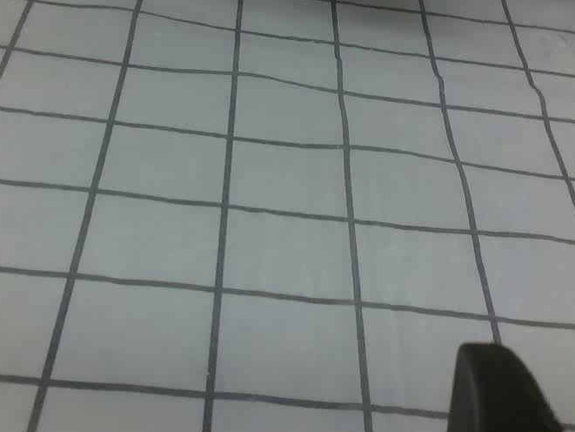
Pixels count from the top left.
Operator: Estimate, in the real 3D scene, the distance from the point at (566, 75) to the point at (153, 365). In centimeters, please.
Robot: 26.1 cm
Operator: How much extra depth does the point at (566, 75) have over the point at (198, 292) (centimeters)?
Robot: 13.1 cm
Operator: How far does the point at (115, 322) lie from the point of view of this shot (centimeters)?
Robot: 24.7 cm
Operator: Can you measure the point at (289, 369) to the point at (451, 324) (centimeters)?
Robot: 6.1 cm
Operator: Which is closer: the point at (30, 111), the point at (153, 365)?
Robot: the point at (153, 365)
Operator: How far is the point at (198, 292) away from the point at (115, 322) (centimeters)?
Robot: 3.0 cm
